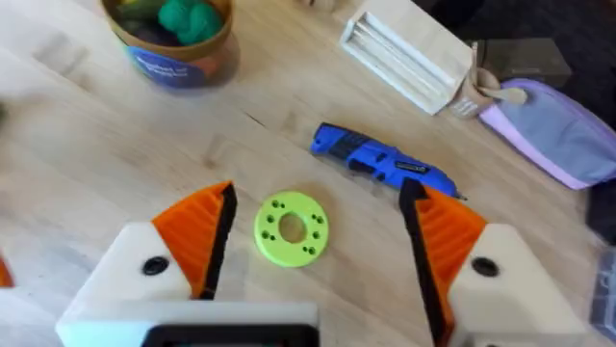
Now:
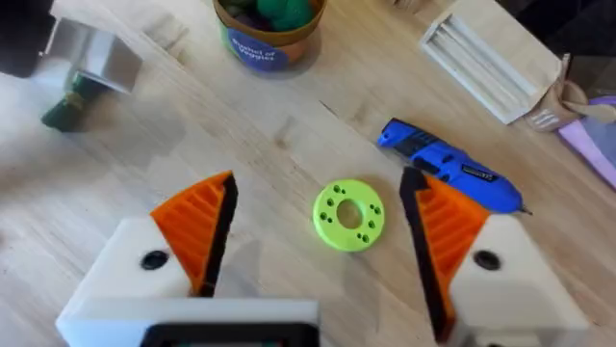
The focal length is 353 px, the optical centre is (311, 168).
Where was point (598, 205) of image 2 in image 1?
[521, 180]
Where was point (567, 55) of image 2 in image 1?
[475, 44]
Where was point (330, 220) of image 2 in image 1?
[273, 237]
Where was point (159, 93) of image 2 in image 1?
[61, 125]
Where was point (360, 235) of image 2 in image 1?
[306, 248]
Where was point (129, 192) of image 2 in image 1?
[37, 243]
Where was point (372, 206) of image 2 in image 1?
[314, 216]
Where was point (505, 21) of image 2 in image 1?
[418, 16]
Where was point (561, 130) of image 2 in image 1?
[482, 115]
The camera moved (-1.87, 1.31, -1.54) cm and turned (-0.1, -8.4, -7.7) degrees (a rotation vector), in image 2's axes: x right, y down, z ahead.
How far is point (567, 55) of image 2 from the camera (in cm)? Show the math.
Match in image 1: (475, 44)
Lens distortion: small
Corrected for the turn = (475, 44) rotated by (0.1, 8.4, 7.7) degrees = (560, 61)
Parallax in x = 560 − 567 = -7 px, too small to triangulate
Depth by eye ≈ 46.7 cm
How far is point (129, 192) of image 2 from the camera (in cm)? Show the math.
Match in image 1: (37, 243)
Lens distortion: small
Corrected for the turn = (37, 243) rotated by (0.1, 8.4, 7.7) degrees = (105, 205)
Parallax in x = 105 − 129 = -24 px
Pixels from centre = 105 − 311 = -206 px
Depth = (focal length × move right − pixels from centre × move ahead) / parallax = (353 × (-1.87) − (-206) × (-1.54)) / (-24) = (-660.11 − 317.24) / (-24) = -977.35 / (-24) = 40.7 cm
